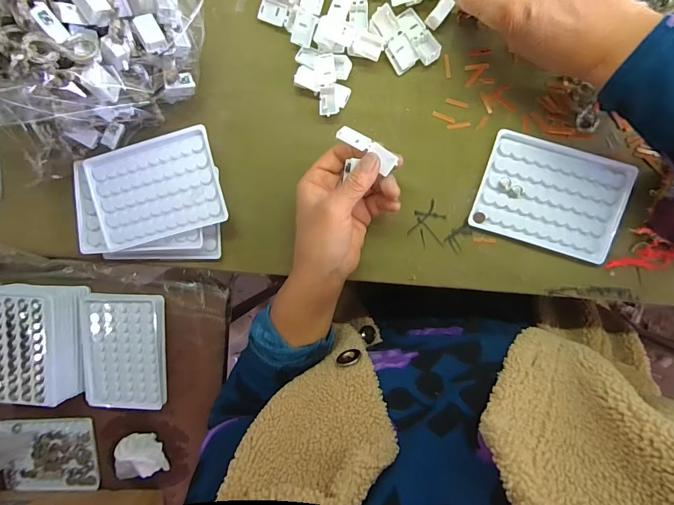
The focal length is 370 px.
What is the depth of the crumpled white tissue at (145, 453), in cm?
44.3
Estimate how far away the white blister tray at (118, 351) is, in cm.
43.1
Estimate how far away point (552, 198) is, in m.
0.343
